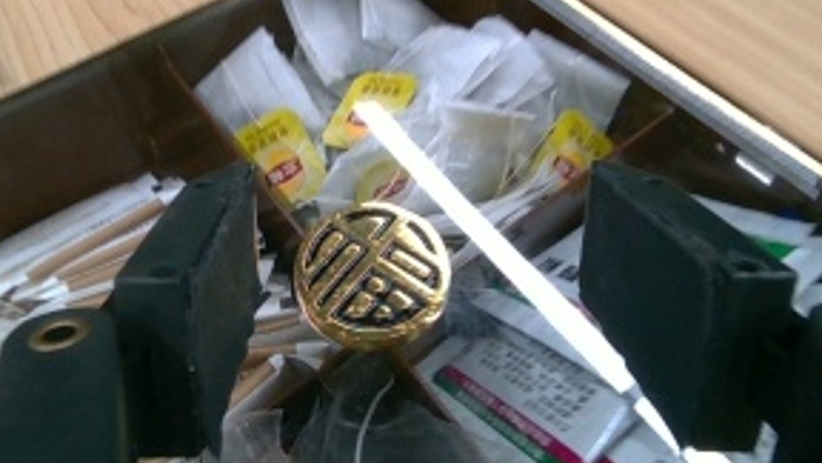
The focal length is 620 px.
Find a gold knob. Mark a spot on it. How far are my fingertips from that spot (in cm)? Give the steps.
Where the fingertips would meet: pixel (416, 198), depth ≈ 11.2 cm
Gold knob: pixel (375, 278), depth ≈ 13.1 cm
Forward = object depth - fingertip depth = 13.1 - 11.2 = 1.9 cm
Right of the fingertips ≈ -0.7 cm
Down from the fingertips ≈ 1.8 cm
Straight-line distance = √(forward² + right² + down²) = √(1.9² + (-0.7)² + 1.8²) = 2.7 cm
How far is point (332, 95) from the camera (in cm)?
22.1
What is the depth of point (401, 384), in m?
0.15
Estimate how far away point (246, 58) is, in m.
0.22
